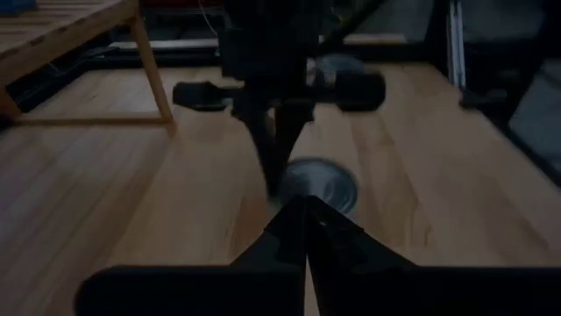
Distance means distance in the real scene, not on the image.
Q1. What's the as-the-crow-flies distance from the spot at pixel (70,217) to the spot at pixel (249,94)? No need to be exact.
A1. 227 mm

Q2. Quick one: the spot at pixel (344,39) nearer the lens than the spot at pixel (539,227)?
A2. no

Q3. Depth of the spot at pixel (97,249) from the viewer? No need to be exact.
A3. 258 mm

